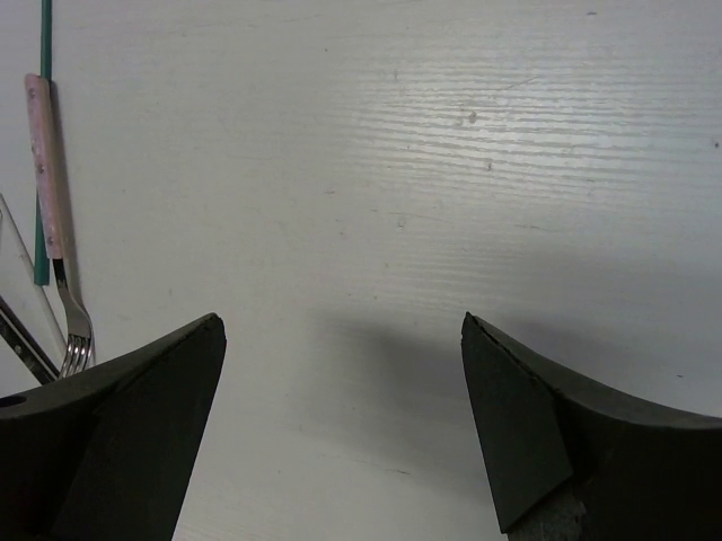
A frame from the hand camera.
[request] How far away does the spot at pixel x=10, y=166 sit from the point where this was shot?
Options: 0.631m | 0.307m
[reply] 0.307m
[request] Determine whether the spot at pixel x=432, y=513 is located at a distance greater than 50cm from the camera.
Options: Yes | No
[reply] No
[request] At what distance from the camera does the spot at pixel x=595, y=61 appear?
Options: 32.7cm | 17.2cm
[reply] 17.2cm
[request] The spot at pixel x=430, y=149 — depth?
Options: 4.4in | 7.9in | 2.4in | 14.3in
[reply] 7.9in
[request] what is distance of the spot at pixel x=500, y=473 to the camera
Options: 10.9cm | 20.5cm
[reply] 10.9cm
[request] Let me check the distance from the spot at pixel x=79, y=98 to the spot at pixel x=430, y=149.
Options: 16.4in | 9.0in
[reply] 9.0in
